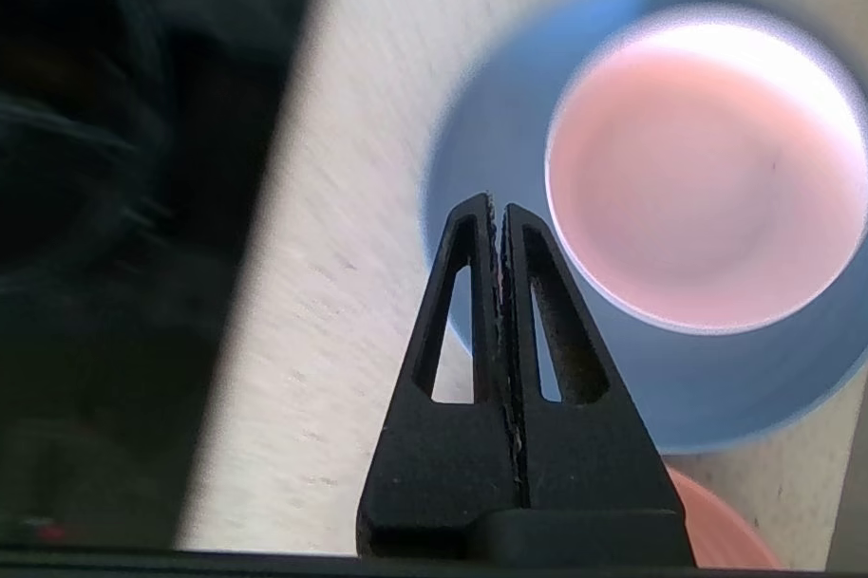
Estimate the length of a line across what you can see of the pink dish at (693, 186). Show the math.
True size ~ 12.8 cm
Edges: (594, 286), (827, 53)
Apparent size = sqrt((827 - 594)**2 + (286 - 53)**2) = 330 px
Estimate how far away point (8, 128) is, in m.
0.310
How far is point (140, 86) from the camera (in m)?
0.306
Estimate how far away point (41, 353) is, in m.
0.292
